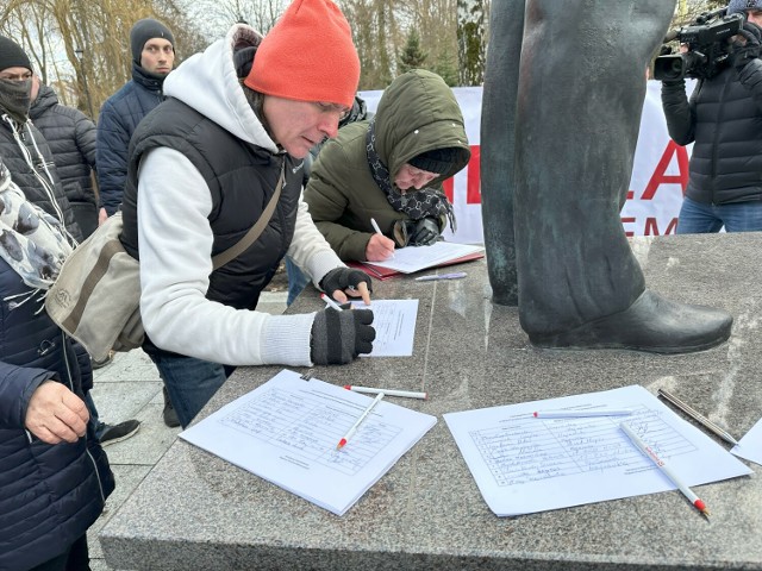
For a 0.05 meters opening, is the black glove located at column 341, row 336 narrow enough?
no
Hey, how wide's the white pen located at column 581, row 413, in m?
approx. 0.01 meters
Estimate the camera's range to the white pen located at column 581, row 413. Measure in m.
approx. 1.28 meters
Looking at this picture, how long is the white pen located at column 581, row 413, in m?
approx. 0.15 meters
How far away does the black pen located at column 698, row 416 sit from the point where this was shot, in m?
approx. 1.25 meters
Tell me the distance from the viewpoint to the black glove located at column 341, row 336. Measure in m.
approx. 1.46 meters
